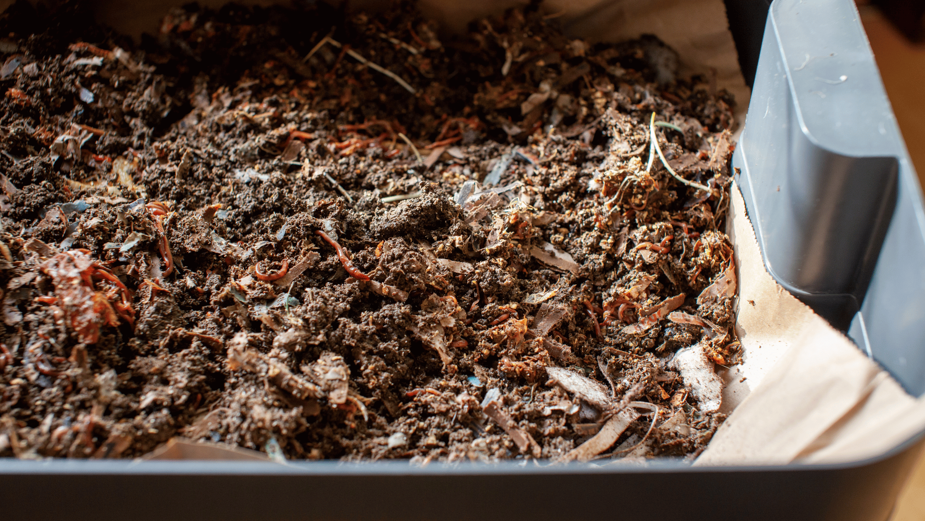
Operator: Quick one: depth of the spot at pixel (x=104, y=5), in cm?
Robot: 41.9 cm
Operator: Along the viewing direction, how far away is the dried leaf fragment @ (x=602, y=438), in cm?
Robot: 27.9 cm
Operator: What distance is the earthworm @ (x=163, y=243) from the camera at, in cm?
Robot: 30.8 cm
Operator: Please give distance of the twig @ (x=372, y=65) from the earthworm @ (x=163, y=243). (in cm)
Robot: 18.2 cm
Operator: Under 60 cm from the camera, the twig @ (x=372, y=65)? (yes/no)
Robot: Yes
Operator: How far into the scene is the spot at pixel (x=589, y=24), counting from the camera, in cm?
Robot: 44.3 cm
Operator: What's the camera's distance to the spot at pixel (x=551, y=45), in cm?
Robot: 42.1 cm
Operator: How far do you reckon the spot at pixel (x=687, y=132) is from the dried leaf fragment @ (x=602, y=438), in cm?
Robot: 18.0 cm
